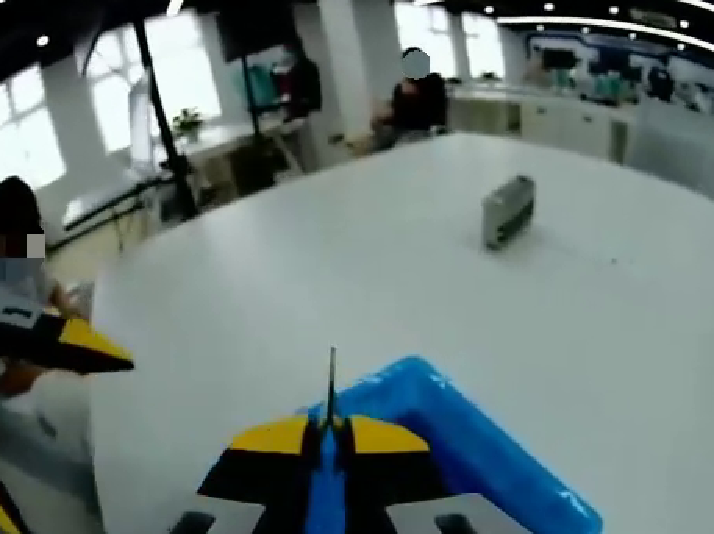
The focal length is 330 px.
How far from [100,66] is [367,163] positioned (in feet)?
12.517

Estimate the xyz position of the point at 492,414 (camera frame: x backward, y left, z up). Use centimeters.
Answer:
(-22.1, -10.6, -11.2)

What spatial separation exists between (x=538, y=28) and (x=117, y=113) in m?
6.903

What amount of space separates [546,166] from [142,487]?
3.016 ft

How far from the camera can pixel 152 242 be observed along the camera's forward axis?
1.922ft

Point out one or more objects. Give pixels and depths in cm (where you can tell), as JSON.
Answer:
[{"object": "container", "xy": [492, 456], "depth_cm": 16.0}, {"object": "tweezers", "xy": [332, 395]}]

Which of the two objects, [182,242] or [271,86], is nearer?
[182,242]

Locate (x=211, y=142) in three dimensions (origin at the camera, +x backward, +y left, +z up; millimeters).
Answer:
(-2001, 985, 853)

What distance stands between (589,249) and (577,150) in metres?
2.125

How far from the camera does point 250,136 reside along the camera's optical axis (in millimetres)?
1922

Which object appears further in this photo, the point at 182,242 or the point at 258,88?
the point at 258,88

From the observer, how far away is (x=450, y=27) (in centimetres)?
428.4

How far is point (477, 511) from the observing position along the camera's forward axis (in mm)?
50

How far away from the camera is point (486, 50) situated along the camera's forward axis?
15.678ft

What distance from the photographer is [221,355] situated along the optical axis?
0.307 metres

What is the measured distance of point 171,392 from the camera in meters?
0.264

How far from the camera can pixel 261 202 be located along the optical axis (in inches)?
27.01

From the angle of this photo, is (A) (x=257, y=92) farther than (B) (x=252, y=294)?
Yes
